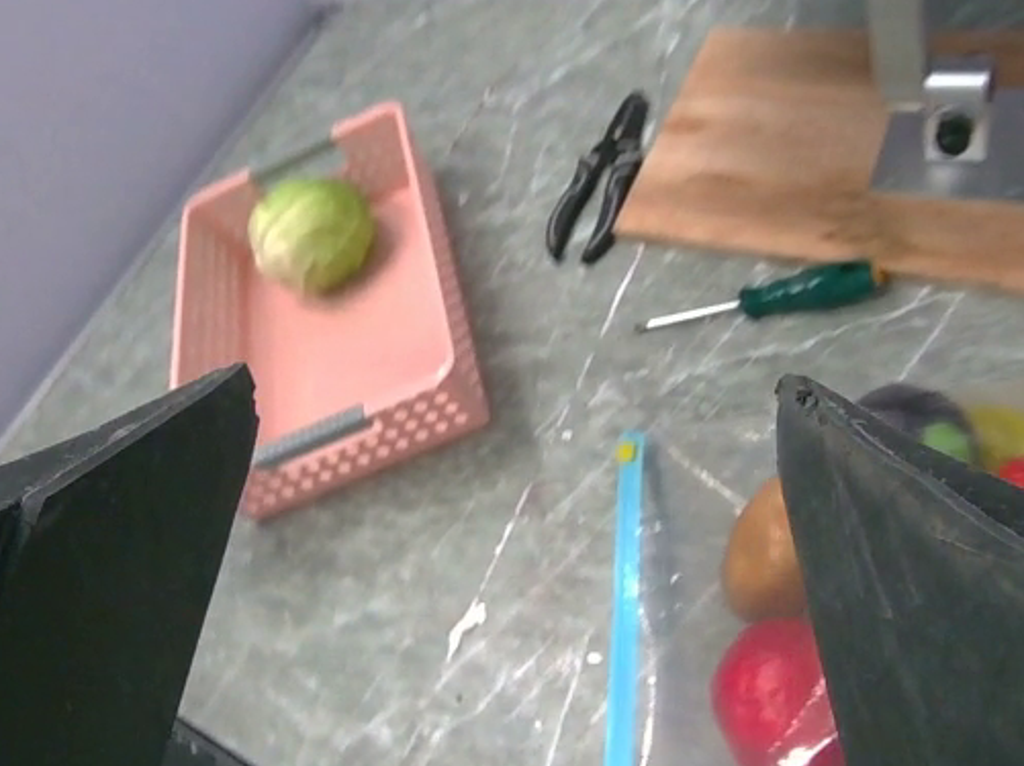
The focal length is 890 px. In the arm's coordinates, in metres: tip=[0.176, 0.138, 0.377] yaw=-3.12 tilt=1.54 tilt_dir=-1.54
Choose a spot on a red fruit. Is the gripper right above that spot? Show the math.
Red fruit: at (769, 681)
Going straight down, the gripper lands at: (793, 737)
Gap right in the image ≈ -0.007 m
Gap up in the image ≈ 0.022 m
Image right, in the arm's axes = (cos(yaw), sin(yaw)) = (cos(-3.12), sin(-3.12)) = (-1.000, -0.022)
Image up, in the arm's axes = (-sin(yaw), cos(yaw)) = (0.022, -1.000)
Move = gap right × image right + gap up × image up = -0.007 × (-1.000, -0.022) + 0.022 × (0.022, -1.000) = (0.007, -0.022) m
New position = tip + move = (0.176, 0.138) + (0.007, -0.022) = (0.183, 0.116) m
Length of the move = √(0.007² + (-0.022)²) = 0.023 m
Lined up (within 0.02 m)? 0.023 ≥ 0.02, so no
